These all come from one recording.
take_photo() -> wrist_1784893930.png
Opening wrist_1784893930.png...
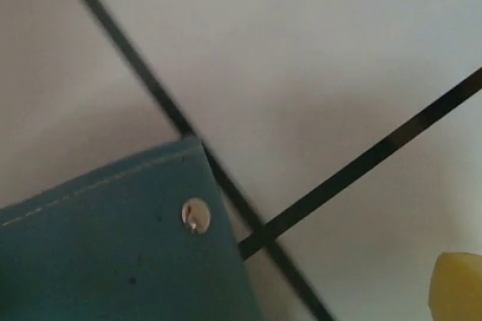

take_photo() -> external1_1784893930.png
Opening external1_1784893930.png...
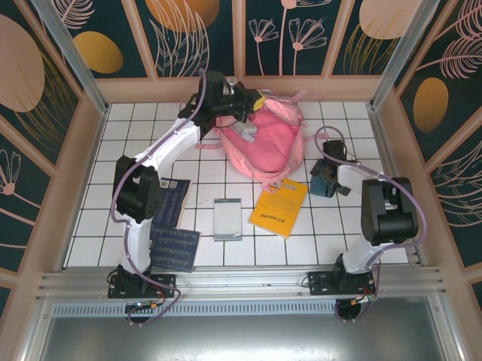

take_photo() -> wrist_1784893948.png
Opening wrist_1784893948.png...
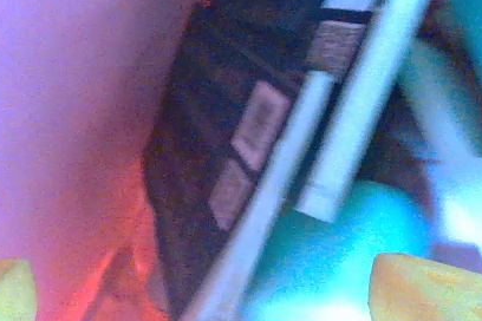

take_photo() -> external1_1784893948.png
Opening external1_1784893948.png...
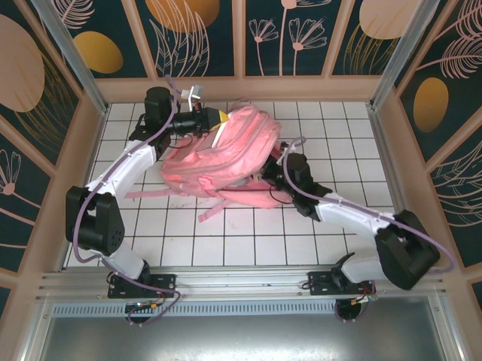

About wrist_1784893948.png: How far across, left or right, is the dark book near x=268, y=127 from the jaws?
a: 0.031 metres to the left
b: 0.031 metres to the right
b
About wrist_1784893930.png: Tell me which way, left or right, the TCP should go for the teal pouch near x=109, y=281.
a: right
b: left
b
